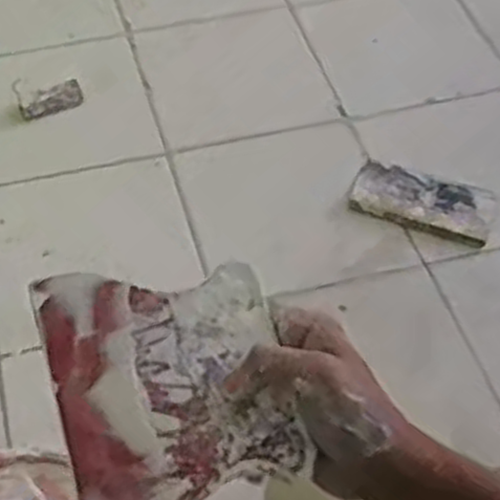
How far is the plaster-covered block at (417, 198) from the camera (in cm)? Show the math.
Edge pixels: (352, 184), (488, 224)
Actual span ≈ 20.6 cm
Span in pixels = √((488 - 352)² + (224 - 184)²) = 142 px
Focal length ≈ 830 px
Depth = focal length × actual span / span in pixels = 830 × 20.6 / 142 = 120.4 cm
